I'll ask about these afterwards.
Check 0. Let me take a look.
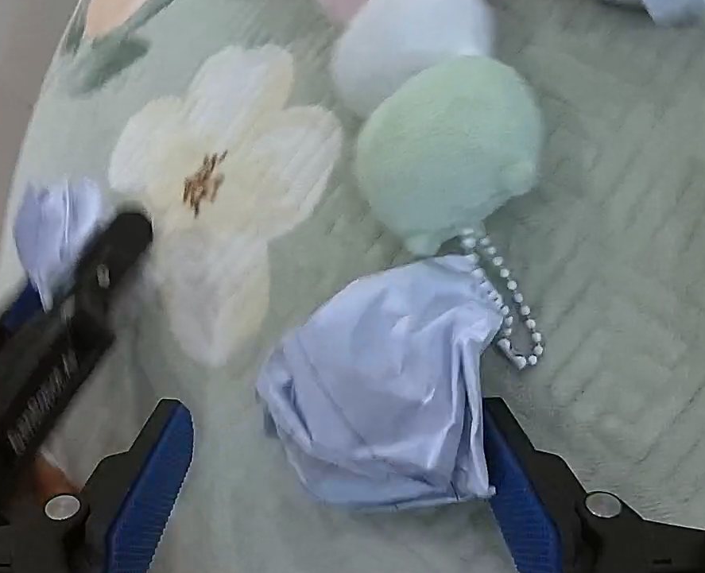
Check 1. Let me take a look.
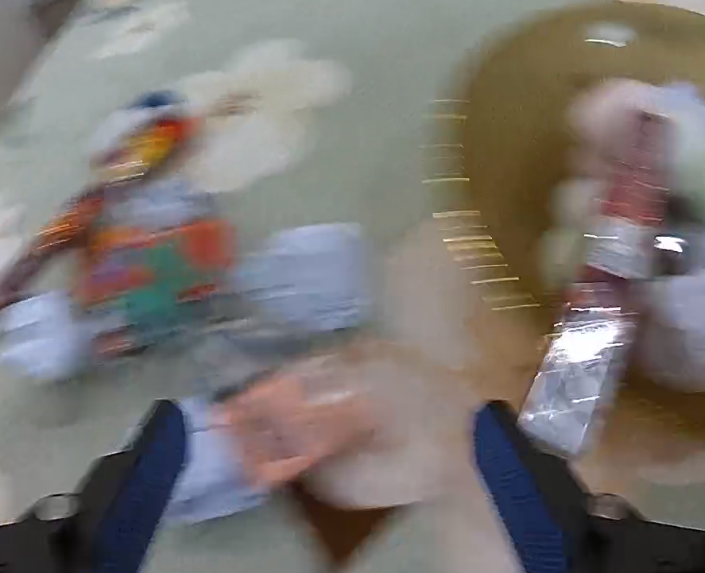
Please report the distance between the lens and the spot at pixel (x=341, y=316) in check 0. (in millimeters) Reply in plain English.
100 mm.
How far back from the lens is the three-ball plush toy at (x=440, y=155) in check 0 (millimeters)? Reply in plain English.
It's roughly 94 mm from the lens.
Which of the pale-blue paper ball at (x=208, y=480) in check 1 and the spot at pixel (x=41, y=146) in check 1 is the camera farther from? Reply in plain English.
My answer is the spot at pixel (x=41, y=146) in check 1.
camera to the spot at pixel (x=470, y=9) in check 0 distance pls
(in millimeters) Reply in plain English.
104 mm or so.
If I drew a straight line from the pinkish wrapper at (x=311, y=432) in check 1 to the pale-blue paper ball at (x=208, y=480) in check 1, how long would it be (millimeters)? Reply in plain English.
Best guess: 48 mm.
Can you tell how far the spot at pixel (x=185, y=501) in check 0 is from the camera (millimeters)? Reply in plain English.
137 mm from the camera.
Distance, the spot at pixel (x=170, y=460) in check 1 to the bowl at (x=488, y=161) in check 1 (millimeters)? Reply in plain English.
Close to 181 mm.
